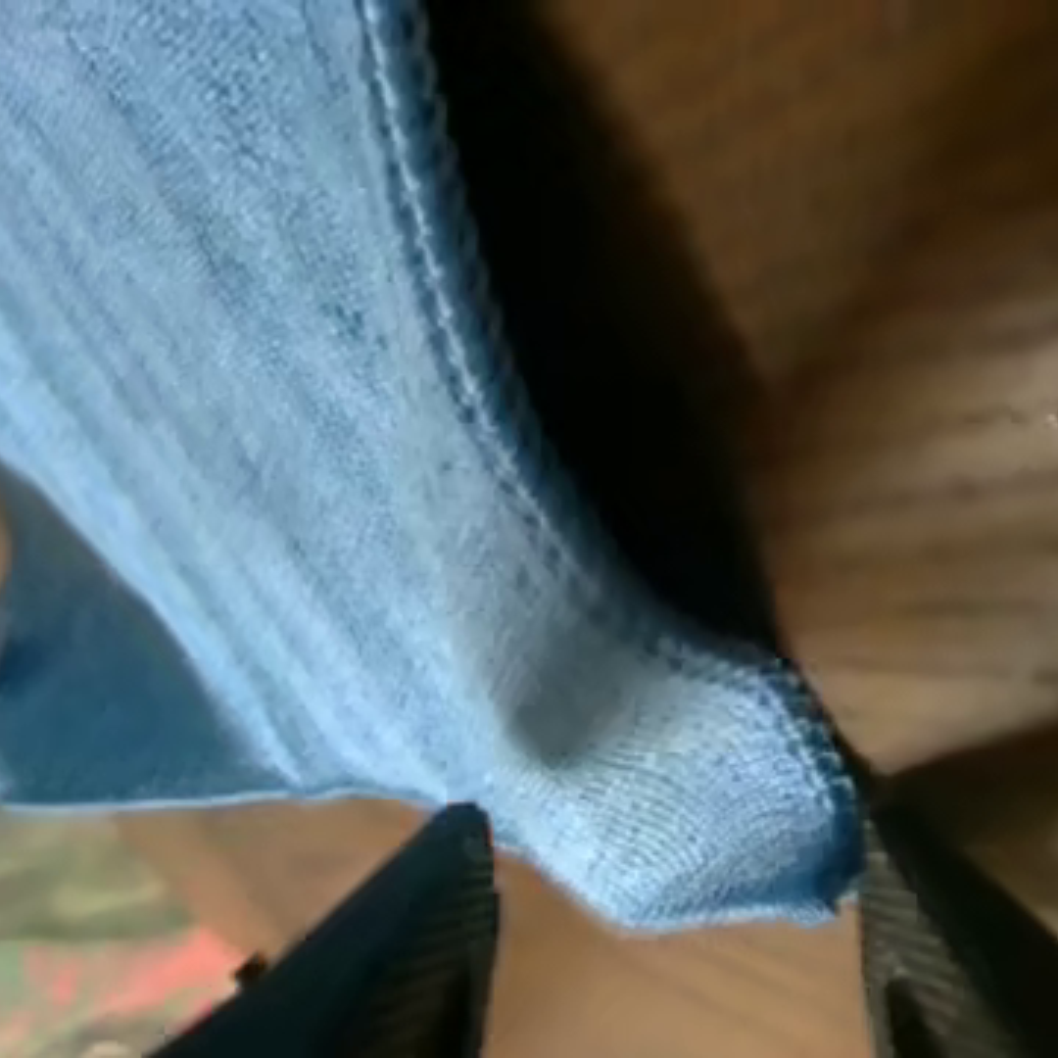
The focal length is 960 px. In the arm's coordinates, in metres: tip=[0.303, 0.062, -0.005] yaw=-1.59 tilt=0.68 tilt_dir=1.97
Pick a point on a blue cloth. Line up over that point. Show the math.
Blue cloth: at (124, 189)
Where the gripper would land: (730, 803)
Gap right in the image: about -0.096 m
Gap up in the image: about 0.044 m
Image right, in the arm's axes = (cos(yaw), sin(yaw)) = (cos(-1.59), sin(-1.59)) = (-0.019, -1.000)
Image up, in the arm's axes = (-sin(yaw), cos(yaw)) = (1.000, -0.019)
Move = gap right * image right + gap up * image up = -0.096 * (-0.019, -1.000) + 0.044 * (1.000, -0.019) = (0.046, 0.095) m
Goal = tip + move = (0.303, 0.062) + (0.046, 0.095) = (0.349, 0.157) m
Distance to move = sqrt(0.046^2 + 0.095^2) = 0.106 m
Lined up before the move (within 0.02 m)? 0.106 >= 0.02, so no
